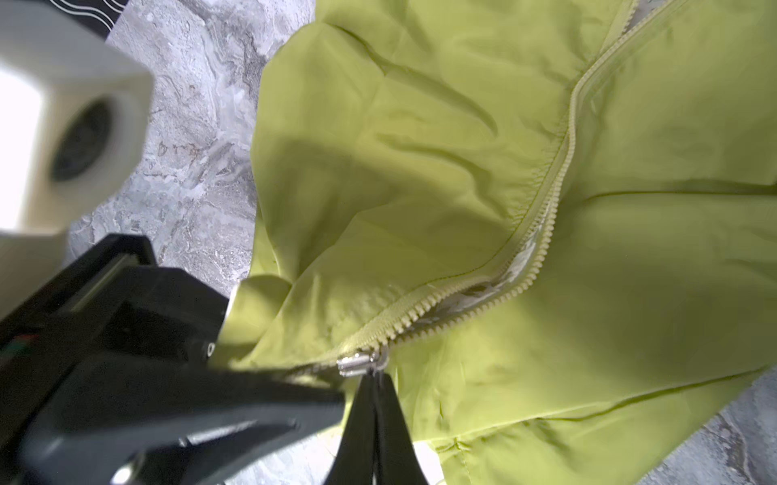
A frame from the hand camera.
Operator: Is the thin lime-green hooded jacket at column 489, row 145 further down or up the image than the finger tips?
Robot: Up
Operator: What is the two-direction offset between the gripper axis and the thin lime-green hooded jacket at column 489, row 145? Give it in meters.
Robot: Right by 0.092 m, up by 0.051 m
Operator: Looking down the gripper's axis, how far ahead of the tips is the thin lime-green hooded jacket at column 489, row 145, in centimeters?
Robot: 15.6 cm
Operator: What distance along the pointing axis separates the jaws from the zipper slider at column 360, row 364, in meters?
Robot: 0.007 m
